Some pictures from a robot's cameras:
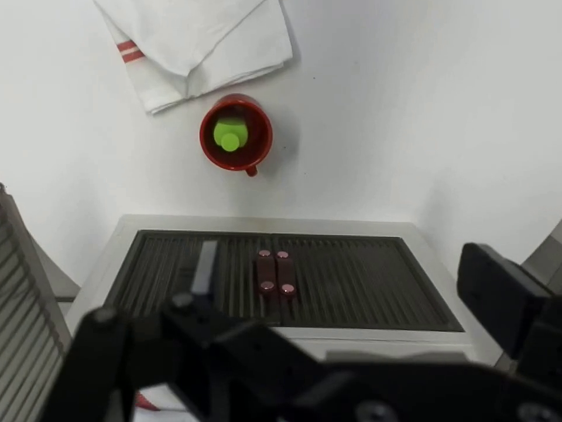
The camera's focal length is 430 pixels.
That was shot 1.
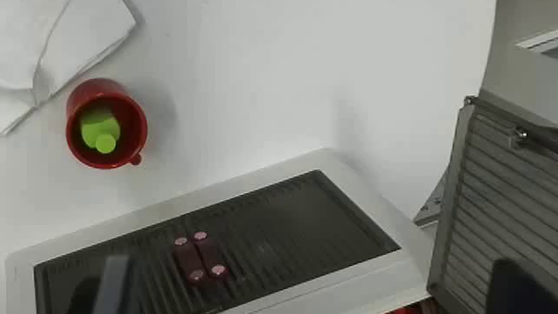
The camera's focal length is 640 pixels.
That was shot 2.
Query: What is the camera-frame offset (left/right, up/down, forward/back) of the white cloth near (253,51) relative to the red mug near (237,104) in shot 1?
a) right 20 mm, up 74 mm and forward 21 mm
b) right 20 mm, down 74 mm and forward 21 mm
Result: a
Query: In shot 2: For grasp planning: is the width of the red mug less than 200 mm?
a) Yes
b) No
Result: a
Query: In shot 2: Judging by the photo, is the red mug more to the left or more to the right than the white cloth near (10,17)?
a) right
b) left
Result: a
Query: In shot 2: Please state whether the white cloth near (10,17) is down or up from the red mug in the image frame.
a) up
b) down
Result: a
